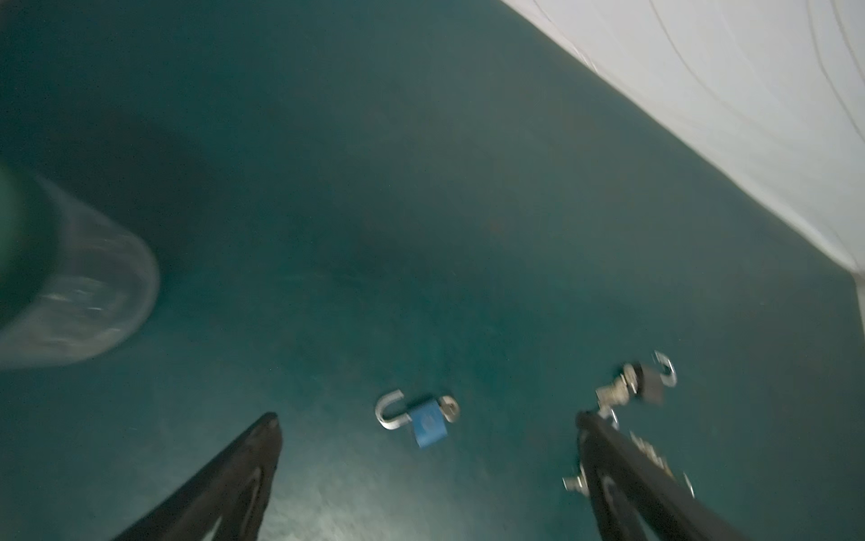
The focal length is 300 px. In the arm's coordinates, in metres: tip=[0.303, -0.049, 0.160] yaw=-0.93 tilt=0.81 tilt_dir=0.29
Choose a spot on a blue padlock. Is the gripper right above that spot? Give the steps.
Blue padlock: at (428, 424)
Where the gripper would land: (355, 388)
Gap right in the image ≈ 0.054 m
Gap up in the image ≈ -0.026 m
Image right, in the arm's axes = (cos(yaw), sin(yaw)) = (cos(-0.93), sin(-0.93)) = (0.598, -0.802)
Image up, in the arm's axes = (-sin(yaw), cos(yaw)) = (0.802, 0.598)
Move = gap right × image right + gap up × image up = 0.054 × (0.598, -0.802) + (-0.026) × (0.802, 0.598) = (0.011, -0.059) m
New position = tip + move = (0.303, -0.049) + (0.011, -0.059) = (0.314, -0.108) m
Length of the move = √(0.011² + (-0.059)²) = 0.060 m
Lined up (within 0.02 m)? 0.060 ≥ 0.02, so no
